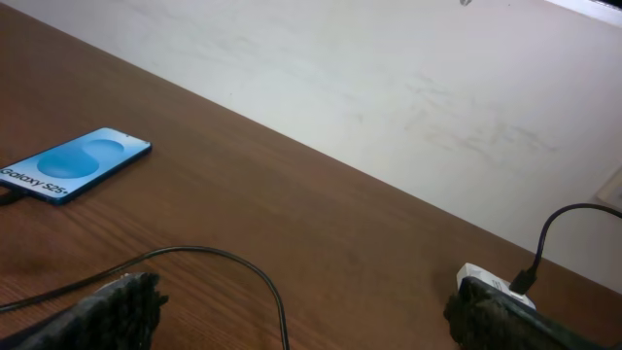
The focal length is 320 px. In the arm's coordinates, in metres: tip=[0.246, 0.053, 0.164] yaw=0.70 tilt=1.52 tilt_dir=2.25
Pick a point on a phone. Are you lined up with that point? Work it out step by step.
Phone: pixel (59, 173)
Going straight down, the gripper lands: below the image
Error right in the image ≈ -0.234 m
Error up in the image ≈ 0.233 m
Image right, in the arm's axes = (cos(yaw), sin(yaw)) = (cos(0.70), sin(0.70)) = (0.765, 0.644)
Image up, in the arm's axes = (-sin(yaw), cos(yaw)) = (-0.644, 0.765)
Move = error right × image right + error up × image up = -0.234 × (0.765, 0.644) + 0.233 × (-0.644, 0.765) = (-0.329, 0.028) m
New position = tip + move = (0.246, 0.053) + (-0.329, 0.028) = (-0.083, 0.081) m
Distance to move = √((-0.329)² + 0.028²) = 0.330 m
Lined up (within 0.02 m)? 0.330 ≥ 0.02, so no
